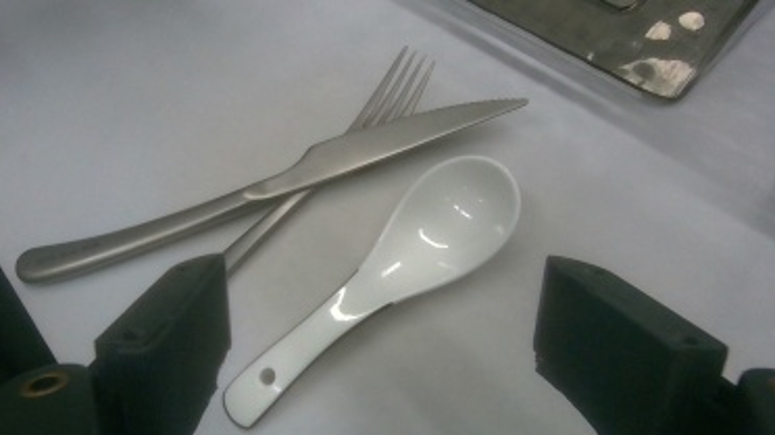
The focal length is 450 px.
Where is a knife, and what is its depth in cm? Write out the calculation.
Position in the image: (340, 157)
Edge pixels: (18, 276), (495, 100)
Apparent size = sqrt((495 - 18)^2 + (276 - 100)^2) = 508 px
Physical size: about 21.9 cm
Distance = focal length * physical size / apparent size = 450 * 21.9 / 508 = 19.4 cm
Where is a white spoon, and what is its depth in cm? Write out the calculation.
Position in the image: (451, 225)
Edge pixels: (247, 425), (503, 169)
Apparent size = sqrt((503 - 247)^2 + (425 - 169)^2) = 362 px
Physical size: about 13.1 cm
Distance = focal length * physical size / apparent size = 450 * 13.1 / 362 = 16.3 cm
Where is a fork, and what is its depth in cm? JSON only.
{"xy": [392, 103], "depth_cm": 22.1}
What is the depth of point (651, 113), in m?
0.204
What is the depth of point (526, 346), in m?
0.163
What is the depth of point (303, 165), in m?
0.200
